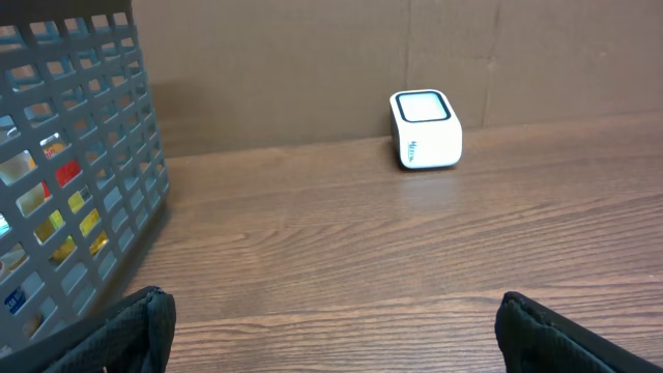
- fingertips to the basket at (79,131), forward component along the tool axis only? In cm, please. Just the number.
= 17.8
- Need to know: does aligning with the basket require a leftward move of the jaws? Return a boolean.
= true
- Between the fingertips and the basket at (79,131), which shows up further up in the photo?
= the basket at (79,131)
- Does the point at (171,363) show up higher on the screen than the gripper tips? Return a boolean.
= false
